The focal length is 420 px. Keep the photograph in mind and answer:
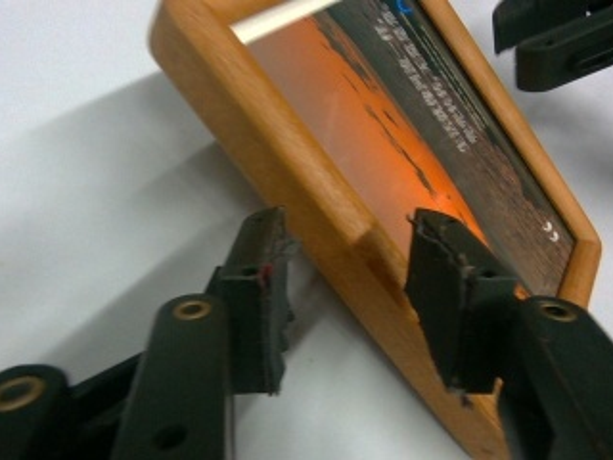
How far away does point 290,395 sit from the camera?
0.127 m

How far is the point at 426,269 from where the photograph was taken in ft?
0.297

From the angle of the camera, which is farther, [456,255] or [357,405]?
[357,405]

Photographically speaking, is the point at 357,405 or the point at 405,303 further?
the point at 357,405

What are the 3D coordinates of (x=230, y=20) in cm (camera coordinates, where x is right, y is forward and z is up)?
(-1.9, 10.7, 5.4)

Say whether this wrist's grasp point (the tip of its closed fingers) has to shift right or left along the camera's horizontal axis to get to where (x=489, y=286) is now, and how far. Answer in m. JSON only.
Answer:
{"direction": "right", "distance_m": 0.021}

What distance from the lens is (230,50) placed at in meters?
0.095

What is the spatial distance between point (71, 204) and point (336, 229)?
8.6 cm

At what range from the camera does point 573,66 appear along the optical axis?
0.162 meters

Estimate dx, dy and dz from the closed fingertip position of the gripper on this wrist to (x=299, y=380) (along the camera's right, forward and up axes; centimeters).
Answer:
(-1.3, 1.9, -4.5)

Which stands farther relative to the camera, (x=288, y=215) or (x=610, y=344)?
(x=288, y=215)

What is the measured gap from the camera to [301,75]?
5.21 inches

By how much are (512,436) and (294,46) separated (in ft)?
0.396

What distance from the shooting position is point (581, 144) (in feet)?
0.872

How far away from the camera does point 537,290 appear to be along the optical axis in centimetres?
16.4

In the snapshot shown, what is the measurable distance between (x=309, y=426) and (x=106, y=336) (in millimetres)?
65

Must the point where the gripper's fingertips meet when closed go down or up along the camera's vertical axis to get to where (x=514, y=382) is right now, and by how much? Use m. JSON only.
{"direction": "down", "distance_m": 0.024}

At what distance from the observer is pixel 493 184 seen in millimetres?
169

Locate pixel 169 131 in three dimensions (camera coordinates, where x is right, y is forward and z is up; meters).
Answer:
(-0.051, 0.155, 0.037)

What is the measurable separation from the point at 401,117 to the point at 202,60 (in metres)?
0.082

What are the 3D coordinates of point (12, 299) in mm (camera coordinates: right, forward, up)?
(-79, 112, -19)

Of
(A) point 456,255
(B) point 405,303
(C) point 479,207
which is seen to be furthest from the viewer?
(C) point 479,207

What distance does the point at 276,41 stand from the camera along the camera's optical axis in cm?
13.0

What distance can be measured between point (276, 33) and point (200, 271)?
0.080 meters

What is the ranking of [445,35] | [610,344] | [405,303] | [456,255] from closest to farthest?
[610,344]
[456,255]
[405,303]
[445,35]

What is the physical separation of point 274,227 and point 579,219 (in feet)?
0.548

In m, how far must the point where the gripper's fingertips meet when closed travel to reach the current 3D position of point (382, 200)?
0.027
